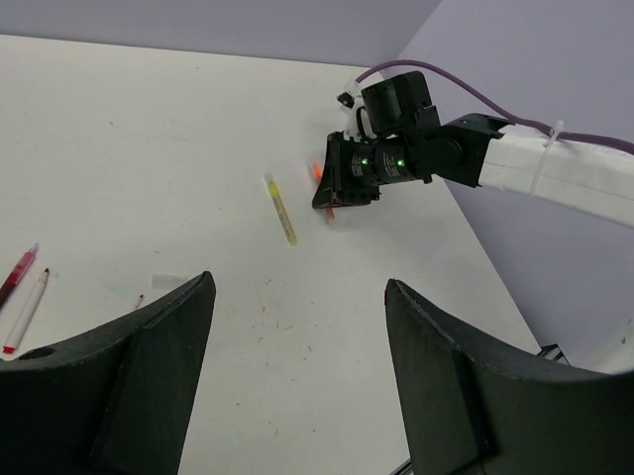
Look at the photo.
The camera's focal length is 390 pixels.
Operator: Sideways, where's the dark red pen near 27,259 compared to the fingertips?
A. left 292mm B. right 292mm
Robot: A
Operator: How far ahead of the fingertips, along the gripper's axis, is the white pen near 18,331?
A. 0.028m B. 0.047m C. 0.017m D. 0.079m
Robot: D
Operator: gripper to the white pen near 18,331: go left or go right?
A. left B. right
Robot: A
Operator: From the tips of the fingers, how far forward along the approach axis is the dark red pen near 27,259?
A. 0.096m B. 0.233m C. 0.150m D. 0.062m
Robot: C
